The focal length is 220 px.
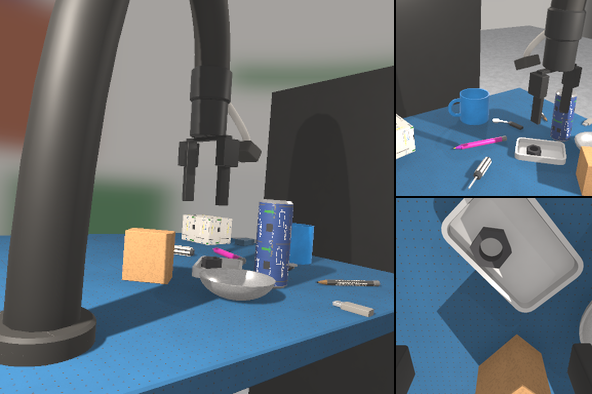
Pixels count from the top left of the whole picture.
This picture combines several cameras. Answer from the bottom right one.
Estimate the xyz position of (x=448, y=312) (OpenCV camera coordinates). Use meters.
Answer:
(-0.050, 0.018, 0.242)

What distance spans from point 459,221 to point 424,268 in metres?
0.061

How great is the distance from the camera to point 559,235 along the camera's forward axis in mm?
186

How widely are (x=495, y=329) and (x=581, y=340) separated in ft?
0.311

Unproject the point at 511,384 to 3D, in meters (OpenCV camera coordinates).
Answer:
(0.016, 0.082, 0.200)

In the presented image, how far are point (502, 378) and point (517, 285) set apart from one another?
0.311 feet

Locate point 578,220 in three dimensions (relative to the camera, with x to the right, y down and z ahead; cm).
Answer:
(7.7, -6.9, 19.4)

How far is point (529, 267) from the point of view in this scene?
8.36 inches

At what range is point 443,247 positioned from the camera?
209mm

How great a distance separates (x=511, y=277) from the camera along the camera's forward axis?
218 mm

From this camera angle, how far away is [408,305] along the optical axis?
23.9cm

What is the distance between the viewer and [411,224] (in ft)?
0.658

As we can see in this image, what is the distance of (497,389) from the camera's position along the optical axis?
212mm

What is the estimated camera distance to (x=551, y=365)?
273 millimetres

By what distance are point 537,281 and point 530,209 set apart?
69 millimetres

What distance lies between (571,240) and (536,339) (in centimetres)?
12.0

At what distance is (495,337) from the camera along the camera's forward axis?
10.07 inches
